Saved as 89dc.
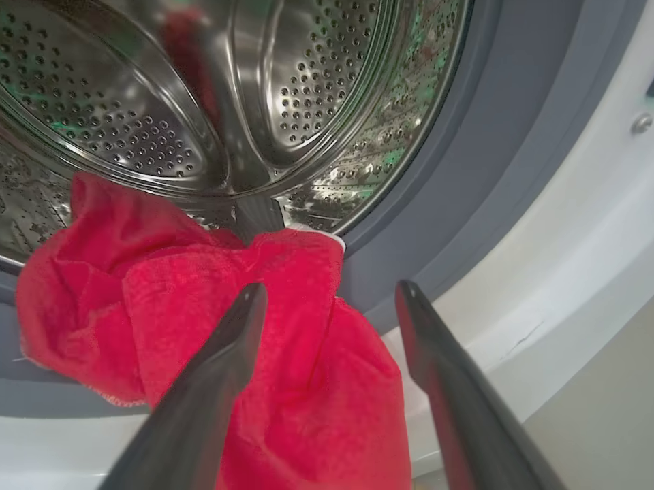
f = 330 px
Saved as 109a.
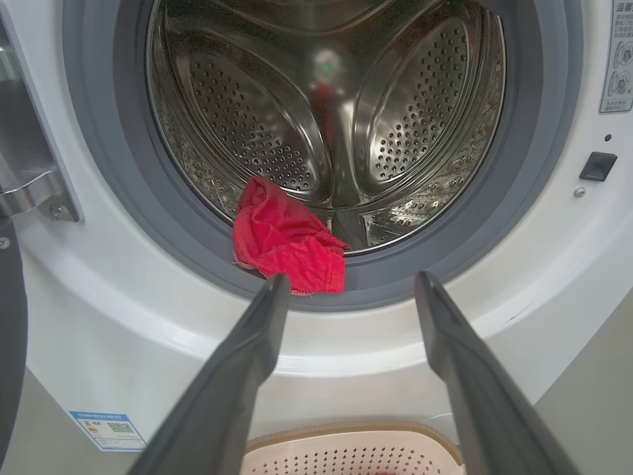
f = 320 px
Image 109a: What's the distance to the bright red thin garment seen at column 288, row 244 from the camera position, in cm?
32.1
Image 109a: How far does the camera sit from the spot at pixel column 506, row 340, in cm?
31.7
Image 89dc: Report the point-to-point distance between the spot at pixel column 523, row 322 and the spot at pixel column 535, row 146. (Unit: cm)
12.4
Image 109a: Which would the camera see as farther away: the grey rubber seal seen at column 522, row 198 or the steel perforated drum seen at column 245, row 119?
steel perforated drum
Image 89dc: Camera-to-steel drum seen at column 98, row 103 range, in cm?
41.2
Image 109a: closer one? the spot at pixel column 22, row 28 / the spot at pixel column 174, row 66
spot at pixel column 22, row 28
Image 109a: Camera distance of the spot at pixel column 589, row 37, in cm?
18.9
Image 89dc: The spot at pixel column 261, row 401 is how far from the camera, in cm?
15.0
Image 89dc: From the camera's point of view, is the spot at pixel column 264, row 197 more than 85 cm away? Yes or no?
no
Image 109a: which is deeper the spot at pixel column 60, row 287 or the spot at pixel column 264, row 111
spot at pixel column 264, row 111
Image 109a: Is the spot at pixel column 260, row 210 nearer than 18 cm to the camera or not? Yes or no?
no
